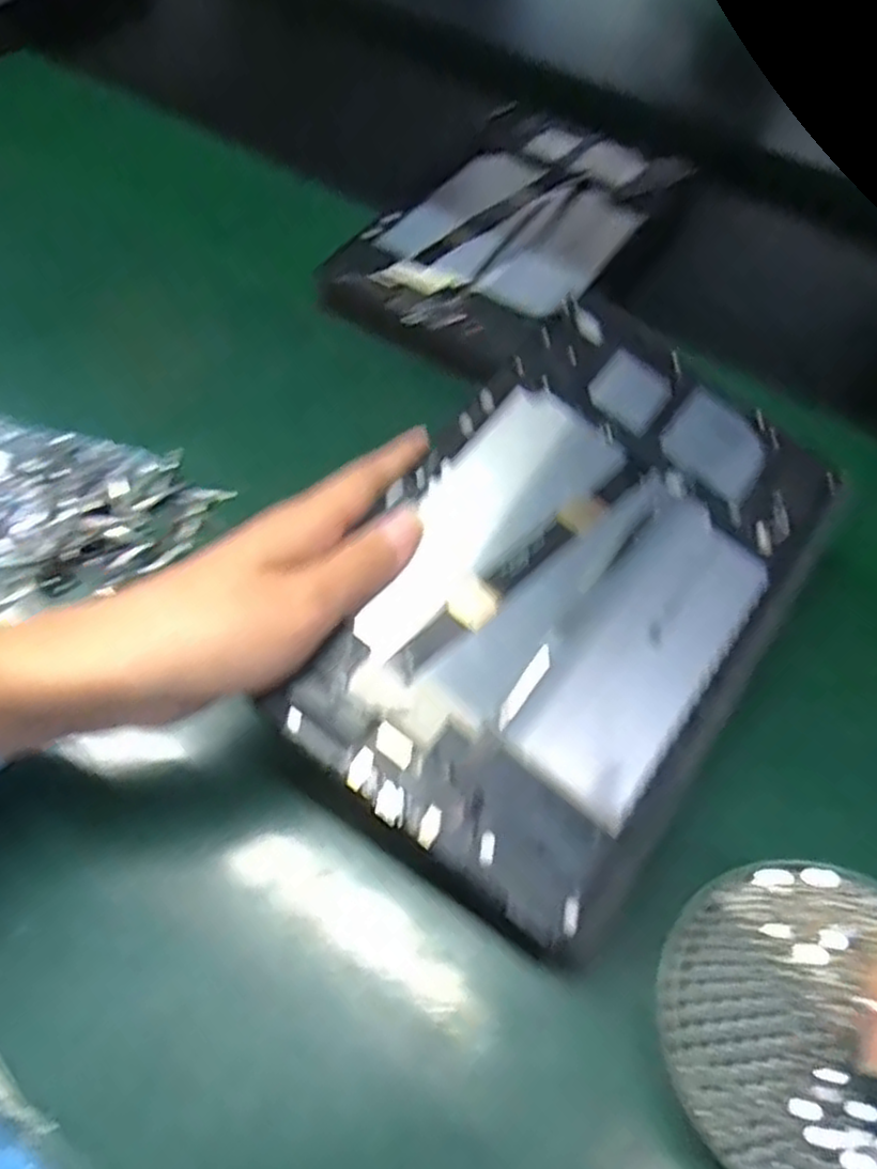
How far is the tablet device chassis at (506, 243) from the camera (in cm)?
52.1
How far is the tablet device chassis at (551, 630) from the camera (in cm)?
31.5
